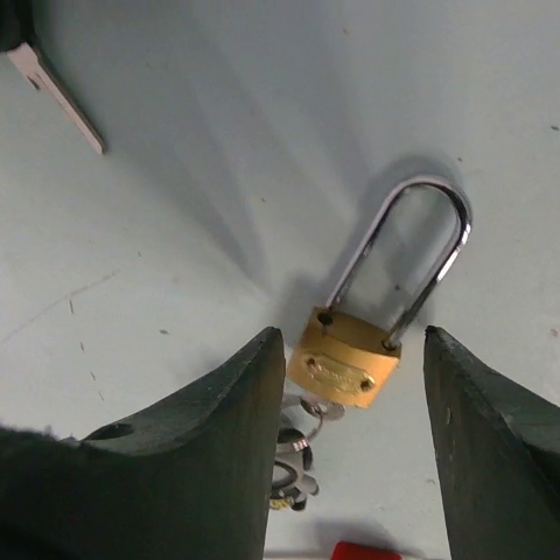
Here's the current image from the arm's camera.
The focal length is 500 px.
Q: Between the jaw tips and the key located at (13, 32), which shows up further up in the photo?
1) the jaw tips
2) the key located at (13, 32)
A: 2
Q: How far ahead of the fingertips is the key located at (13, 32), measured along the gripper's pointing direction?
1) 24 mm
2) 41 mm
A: 2
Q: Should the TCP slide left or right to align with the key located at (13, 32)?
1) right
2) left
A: 2
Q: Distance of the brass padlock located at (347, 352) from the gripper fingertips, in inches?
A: 0.2 in
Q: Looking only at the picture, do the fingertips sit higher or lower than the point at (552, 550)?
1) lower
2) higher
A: 2
